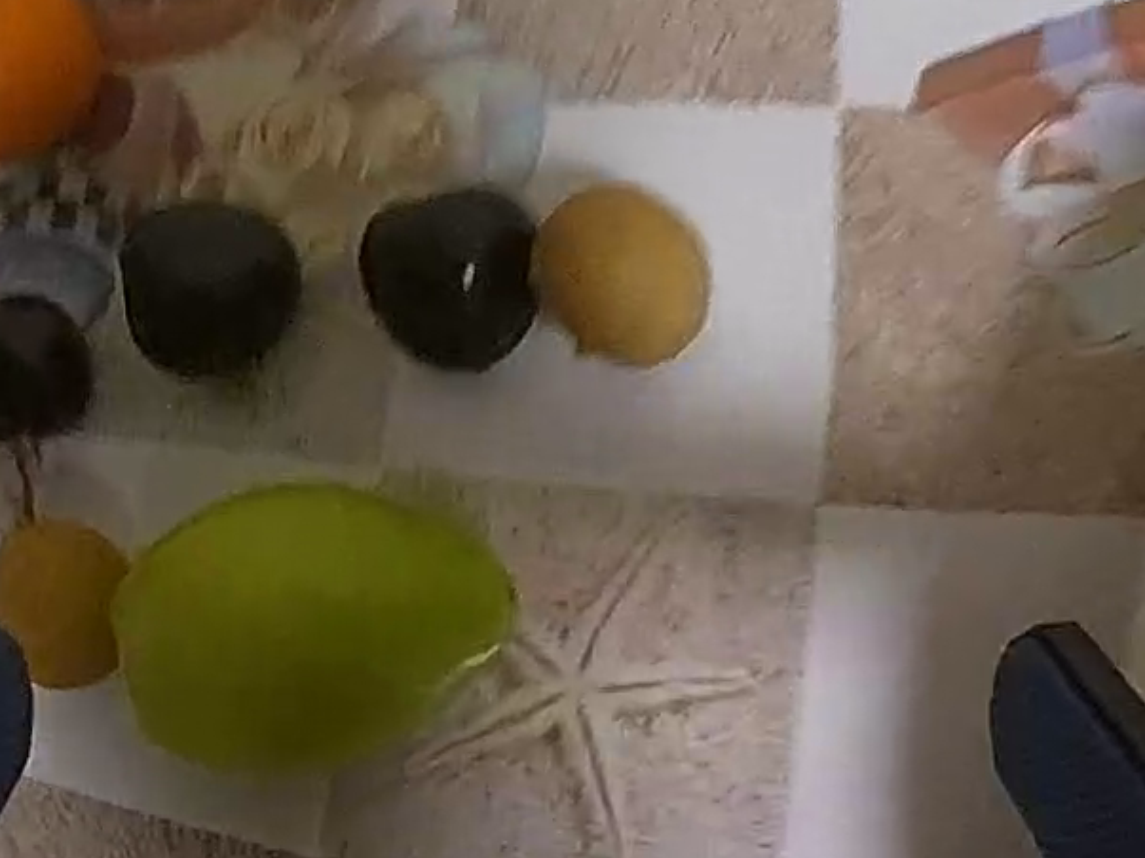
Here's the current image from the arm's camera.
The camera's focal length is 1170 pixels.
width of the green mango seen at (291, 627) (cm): 3.7
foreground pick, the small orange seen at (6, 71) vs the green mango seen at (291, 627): green mango
